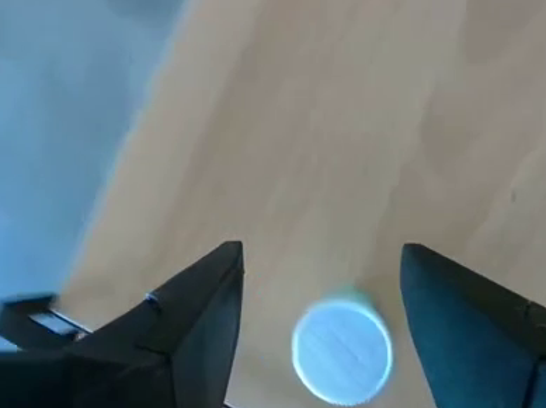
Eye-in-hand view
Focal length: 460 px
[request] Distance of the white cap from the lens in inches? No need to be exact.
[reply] ~5 inches
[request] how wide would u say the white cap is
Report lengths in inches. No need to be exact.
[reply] ~1 inch
